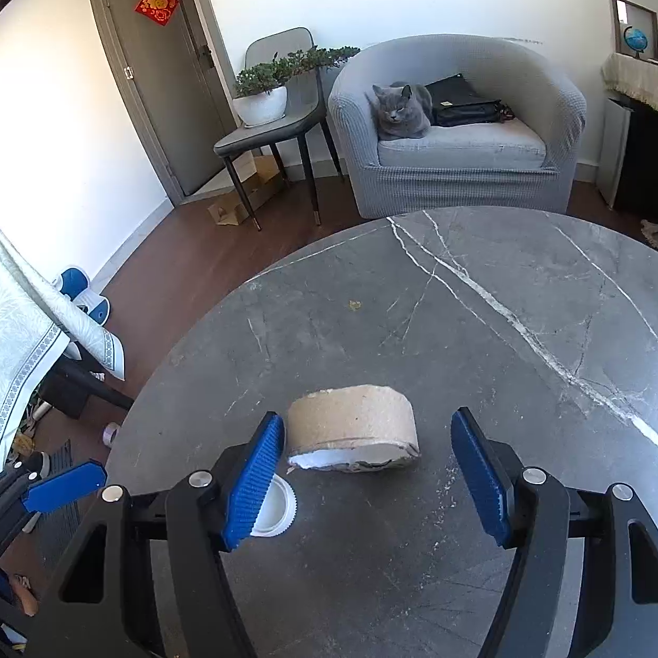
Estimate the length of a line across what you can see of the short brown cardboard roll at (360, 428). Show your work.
Physical size ~ 4.5 cm
Opposite edges: (285, 438), (415, 422)
Size in the image = sqrt((415 - 285)**2 + (438 - 422)**2) = 131 px
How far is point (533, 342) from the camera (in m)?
0.153
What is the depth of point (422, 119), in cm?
74.1
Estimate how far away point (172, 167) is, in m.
1.746
